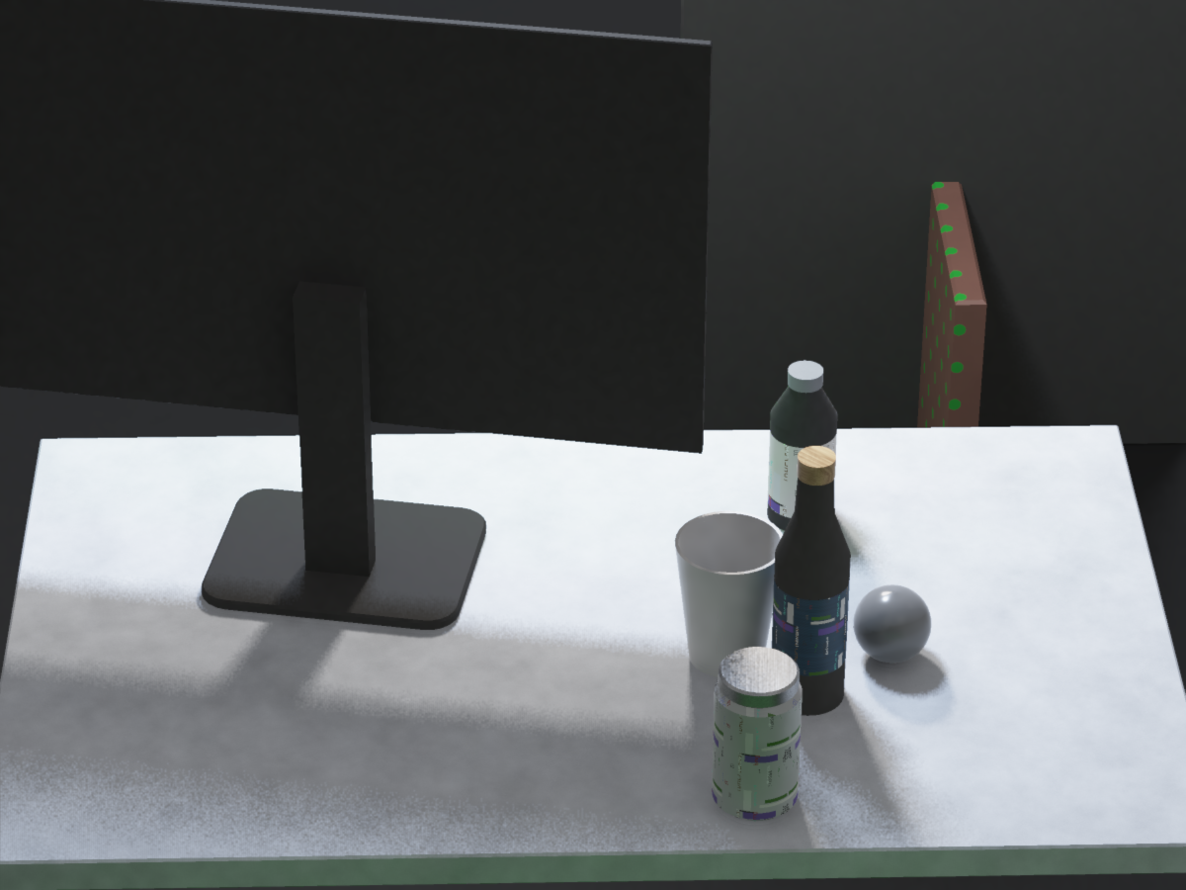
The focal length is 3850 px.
1. Please estimate how far the jar at (756, 734) lies from the monitor at (355, 254). [metres]
0.51 m
2. Camera distance of the cup at (725, 583) (metres)?
3.07 m
3. In the actual world, the bottle at (813, 585) is how far from the point at (171, 320) (metres)?
0.58 m
4. depth from camera for the bottle at (813, 585)
[metres]
3.03 m
5. Give me the range from the camera to the jar at (756, 734). [metres]
2.93 m
6. Where along the depth axis is the monitor at (355, 254), counting from the camera (metres)?
3.10 m
